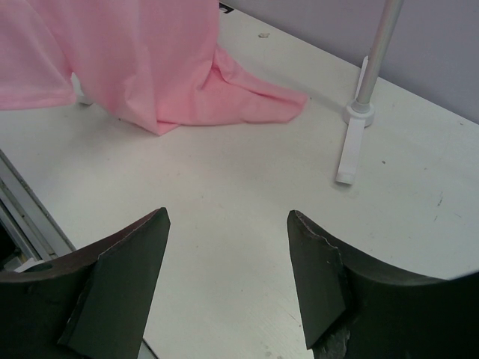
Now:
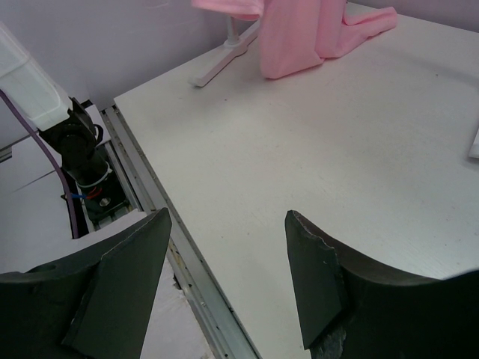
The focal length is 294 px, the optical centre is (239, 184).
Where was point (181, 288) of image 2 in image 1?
hidden
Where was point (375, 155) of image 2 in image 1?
[265, 179]
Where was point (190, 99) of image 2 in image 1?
[78, 116]
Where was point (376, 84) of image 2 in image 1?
[263, 105]
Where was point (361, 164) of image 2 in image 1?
[254, 190]
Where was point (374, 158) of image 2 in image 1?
[264, 182]
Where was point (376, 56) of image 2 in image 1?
[263, 75]
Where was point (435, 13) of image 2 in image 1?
[308, 35]
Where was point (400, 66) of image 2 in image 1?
[283, 88]
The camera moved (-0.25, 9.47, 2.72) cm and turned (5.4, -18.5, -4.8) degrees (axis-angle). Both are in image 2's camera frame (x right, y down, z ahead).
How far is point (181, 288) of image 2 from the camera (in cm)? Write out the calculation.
Match in image 1: hidden, so can't triangulate
Depth ≈ 38.2 cm
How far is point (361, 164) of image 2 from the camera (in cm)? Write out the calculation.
Match in image 1: (254, 190)
Lens distortion: small
Without the rotation = (254, 190) rotated by (-5.4, 18.5, 4.8) degrees = (353, 225)
Shift in y = 225 - 164 = 61 px
Pixels from centre = 225 - 184 = 41 px
Depth = (focal length * move down - pixels from centre * move ahead) / shift = (294 * 9.47 - 41 * 2.72) / 61 = (2784.18 - 111.52) / 61 = 2672.66 / 61 = 43.8 cm
